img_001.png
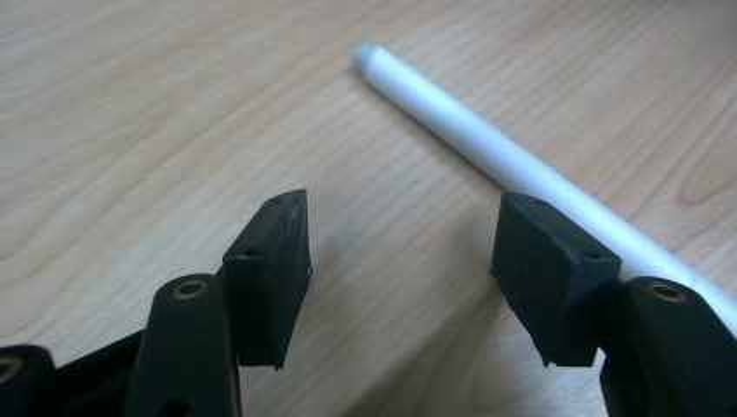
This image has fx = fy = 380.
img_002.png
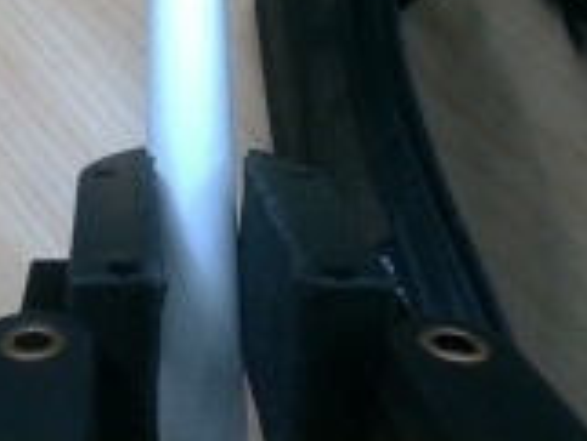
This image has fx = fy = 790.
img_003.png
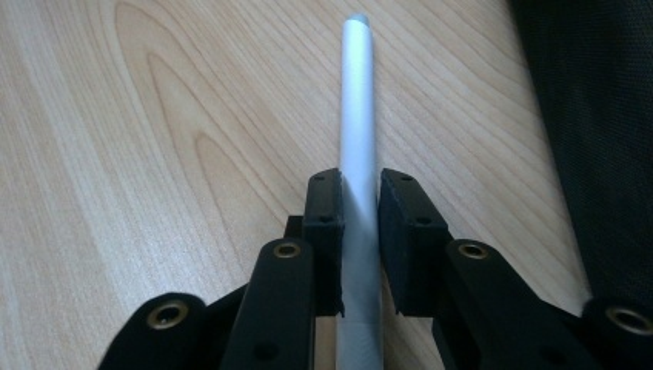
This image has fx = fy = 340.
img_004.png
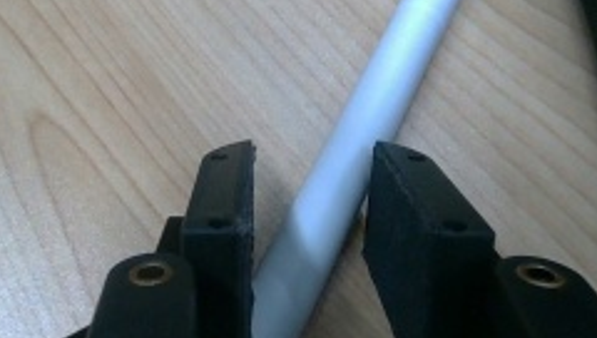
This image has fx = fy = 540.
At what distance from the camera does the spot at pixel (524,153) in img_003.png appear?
12.3 cm.

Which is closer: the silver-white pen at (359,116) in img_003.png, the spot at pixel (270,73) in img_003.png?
The silver-white pen at (359,116) in img_003.png.

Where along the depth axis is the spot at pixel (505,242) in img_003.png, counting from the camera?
10.9 cm.

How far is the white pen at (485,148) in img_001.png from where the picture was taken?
11.7 cm.

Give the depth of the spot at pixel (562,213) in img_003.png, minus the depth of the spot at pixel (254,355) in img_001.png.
4.7 cm.

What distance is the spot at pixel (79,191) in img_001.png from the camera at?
12.4 cm.

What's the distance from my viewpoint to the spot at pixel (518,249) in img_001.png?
7.9 cm.

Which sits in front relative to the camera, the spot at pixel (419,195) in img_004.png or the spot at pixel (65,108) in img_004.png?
The spot at pixel (419,195) in img_004.png.

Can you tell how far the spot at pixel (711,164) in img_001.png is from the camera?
11.9 cm.

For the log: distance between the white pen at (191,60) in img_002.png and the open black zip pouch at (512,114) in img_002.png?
18.8 cm.

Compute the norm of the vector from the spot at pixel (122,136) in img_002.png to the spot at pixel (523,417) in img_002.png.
19.1 cm.

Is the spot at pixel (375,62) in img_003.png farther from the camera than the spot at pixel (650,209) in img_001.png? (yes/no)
Yes.

